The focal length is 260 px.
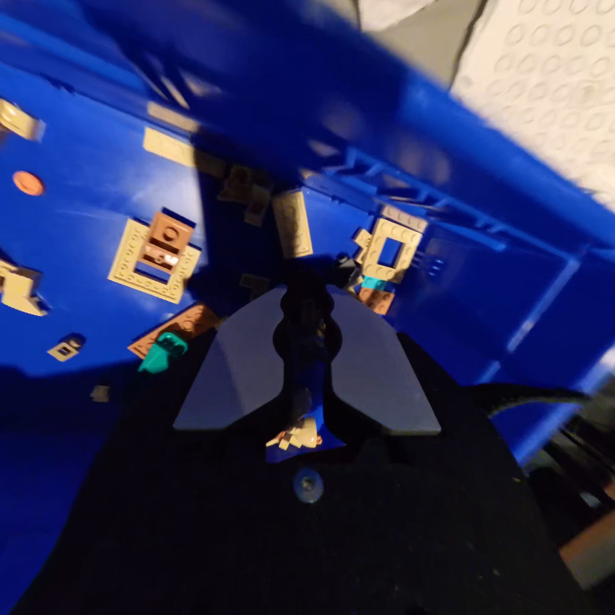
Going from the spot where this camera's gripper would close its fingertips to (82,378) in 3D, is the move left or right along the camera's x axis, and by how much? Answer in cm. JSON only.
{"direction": "left", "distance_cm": 12.9}

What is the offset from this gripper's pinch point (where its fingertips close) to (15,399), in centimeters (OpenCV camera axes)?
(-16.4, 6.1, 0.1)

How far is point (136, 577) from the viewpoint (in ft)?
0.128

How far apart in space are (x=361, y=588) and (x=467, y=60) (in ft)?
0.617

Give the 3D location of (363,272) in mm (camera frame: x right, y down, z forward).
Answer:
(33, -20, 150)

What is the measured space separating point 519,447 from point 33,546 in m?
0.216

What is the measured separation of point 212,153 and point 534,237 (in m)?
0.126

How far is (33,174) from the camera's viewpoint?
0.104m

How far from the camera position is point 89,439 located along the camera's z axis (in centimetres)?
16.4

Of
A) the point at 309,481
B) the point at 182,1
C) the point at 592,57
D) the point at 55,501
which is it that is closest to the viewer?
the point at 182,1

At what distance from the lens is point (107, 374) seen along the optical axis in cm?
15.1

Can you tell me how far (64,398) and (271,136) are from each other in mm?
185

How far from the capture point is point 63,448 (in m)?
0.155

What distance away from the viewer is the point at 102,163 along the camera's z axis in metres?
0.108

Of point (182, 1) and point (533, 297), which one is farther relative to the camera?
point (533, 297)

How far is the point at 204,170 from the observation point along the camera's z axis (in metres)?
0.115

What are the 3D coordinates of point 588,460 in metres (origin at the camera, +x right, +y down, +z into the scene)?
(1.242, 0.677, 1.139)

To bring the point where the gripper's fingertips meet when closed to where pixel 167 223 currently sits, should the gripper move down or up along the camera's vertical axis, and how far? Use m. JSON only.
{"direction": "up", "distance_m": 0.028}

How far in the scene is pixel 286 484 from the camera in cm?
5.0

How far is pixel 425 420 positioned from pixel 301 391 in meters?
0.132

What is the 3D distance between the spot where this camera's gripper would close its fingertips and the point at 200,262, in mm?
58

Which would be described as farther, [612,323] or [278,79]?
[612,323]

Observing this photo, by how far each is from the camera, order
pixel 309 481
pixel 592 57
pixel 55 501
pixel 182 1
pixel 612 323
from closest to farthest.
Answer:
pixel 182 1
pixel 309 481
pixel 612 323
pixel 592 57
pixel 55 501

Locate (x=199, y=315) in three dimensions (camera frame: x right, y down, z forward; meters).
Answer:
(-0.060, 0.004, 0.144)

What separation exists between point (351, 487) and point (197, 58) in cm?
8.0

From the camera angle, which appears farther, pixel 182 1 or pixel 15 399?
pixel 15 399

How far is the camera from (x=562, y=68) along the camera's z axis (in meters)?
0.110
